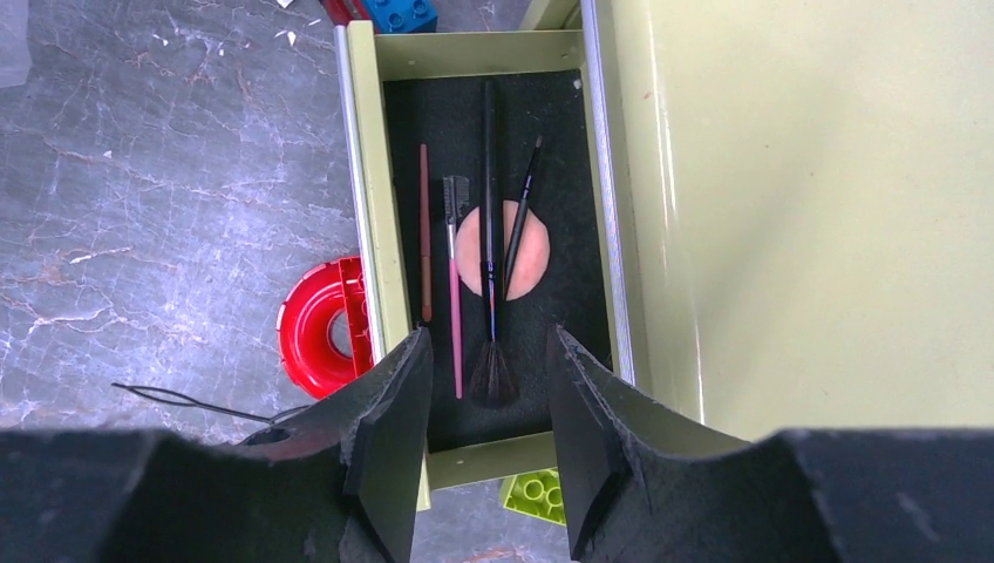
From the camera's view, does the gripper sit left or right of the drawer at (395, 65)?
Right.
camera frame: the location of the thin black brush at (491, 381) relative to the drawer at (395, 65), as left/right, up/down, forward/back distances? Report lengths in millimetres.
54 mm right, 184 mm down, 30 mm forward.
